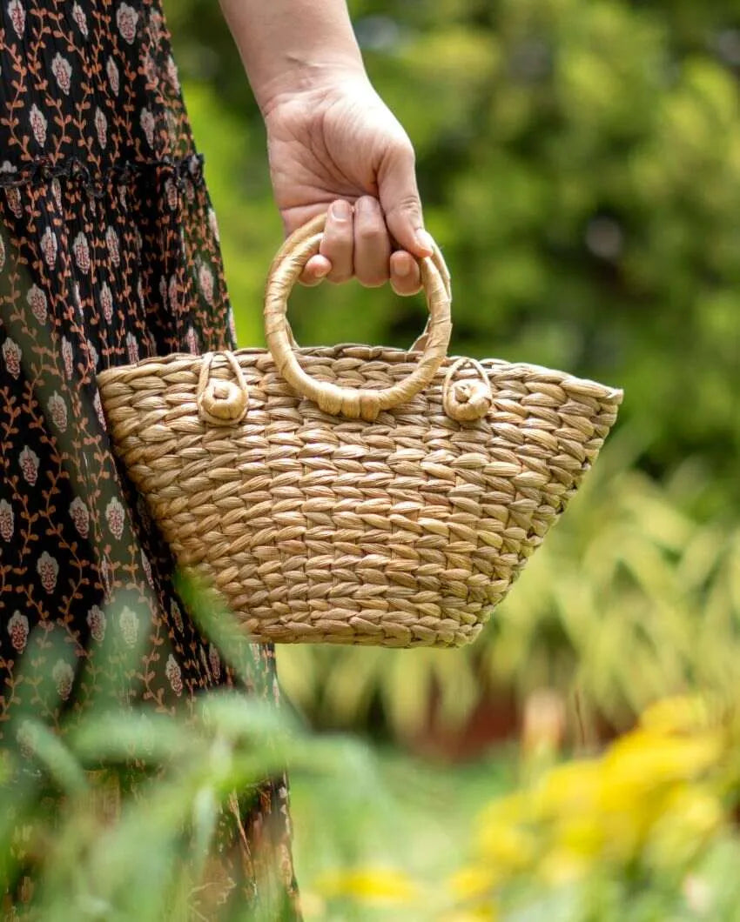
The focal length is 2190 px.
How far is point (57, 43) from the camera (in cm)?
126.0
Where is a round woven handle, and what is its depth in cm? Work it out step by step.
Location: (329, 390)
Edge pixels: (266, 290), (434, 373)
Size in pixels = sqrt((434 - 266)^2 + (373 - 290)^2) = 187 px
Real size: about 10.7 cm
Depth = focal length * real size / size in pixels = 2190 * 10.7 / 187 = 125.3 cm
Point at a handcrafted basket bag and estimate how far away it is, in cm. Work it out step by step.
Location: (353, 471)
Edge pixels: (117, 452), (574, 486)
Size in pixels = sqrt((574 - 117)^2 + (486 - 452)^2) = 458 px
Real size: about 26.1 cm
Depth = focal length * real size / size in pixels = 2190 * 26.1 / 458 = 124.8 cm
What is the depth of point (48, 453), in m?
1.212
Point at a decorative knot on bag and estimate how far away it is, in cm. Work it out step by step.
Location: (221, 393)
Edge pixels: (218, 353), (225, 425)
Size in pixels = sqrt((225 - 218)^2 + (425 - 353)^2) = 72 px
Real size: about 4.1 cm
Depth = focal length * real size / size in pixels = 2190 * 4.1 / 72 = 124.7 cm
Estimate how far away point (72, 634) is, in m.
1.215
